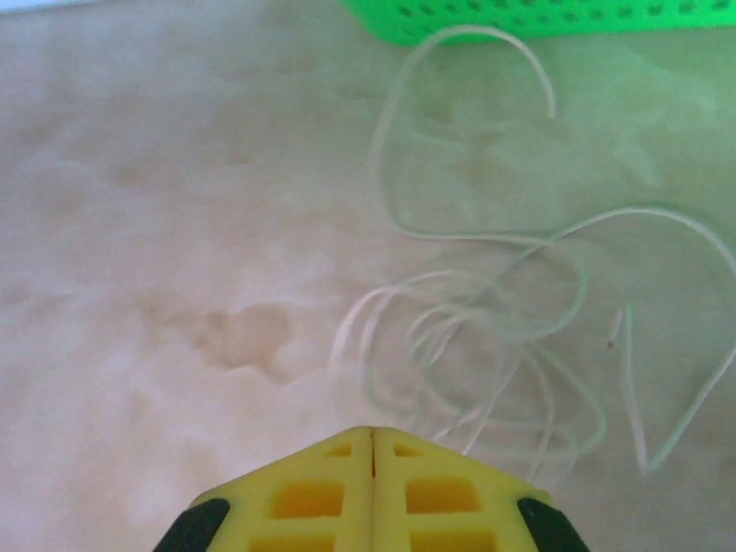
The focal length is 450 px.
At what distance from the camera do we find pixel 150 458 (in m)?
0.18

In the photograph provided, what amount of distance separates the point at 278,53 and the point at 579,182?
5.50 inches

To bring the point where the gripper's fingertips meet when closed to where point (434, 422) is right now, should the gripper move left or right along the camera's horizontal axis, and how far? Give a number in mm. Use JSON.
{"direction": "right", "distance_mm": 20}

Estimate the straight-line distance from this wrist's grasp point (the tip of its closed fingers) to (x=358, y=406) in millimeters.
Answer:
57

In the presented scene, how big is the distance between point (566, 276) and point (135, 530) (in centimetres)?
18.1

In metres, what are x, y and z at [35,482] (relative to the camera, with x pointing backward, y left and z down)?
(-0.195, 0.145, 0.088)

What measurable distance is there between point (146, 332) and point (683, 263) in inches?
7.69

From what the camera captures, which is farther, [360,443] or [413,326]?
[413,326]

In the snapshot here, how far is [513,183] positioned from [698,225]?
0.05m

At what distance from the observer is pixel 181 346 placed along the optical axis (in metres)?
0.18

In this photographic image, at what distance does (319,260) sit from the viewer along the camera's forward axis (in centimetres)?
16.8

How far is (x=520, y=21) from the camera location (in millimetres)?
138

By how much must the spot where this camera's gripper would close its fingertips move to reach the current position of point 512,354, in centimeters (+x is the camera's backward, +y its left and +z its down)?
(-4.3, -4.3, -1.3)

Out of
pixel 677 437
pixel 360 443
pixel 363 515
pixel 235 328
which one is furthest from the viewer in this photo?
pixel 235 328

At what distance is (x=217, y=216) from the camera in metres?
0.19

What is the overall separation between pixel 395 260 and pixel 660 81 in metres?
0.10

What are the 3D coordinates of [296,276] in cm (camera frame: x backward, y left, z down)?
(-17.0, 2.7, -0.2)

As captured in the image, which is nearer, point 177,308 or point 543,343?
point 543,343

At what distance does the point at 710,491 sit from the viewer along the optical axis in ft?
0.37

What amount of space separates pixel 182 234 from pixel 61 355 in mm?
83

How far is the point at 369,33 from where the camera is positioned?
0.18 m

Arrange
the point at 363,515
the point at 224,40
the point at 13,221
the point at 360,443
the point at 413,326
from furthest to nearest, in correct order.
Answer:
the point at 13,221
the point at 224,40
the point at 413,326
the point at 360,443
the point at 363,515

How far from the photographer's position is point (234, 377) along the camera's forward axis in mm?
170

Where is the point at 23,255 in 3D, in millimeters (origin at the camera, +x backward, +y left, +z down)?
(-234, 180, -13)

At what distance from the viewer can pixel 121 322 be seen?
19.8 centimetres

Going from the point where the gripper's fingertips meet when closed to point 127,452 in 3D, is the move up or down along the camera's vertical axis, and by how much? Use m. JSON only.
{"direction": "down", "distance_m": 0.034}

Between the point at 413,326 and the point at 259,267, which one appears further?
the point at 259,267
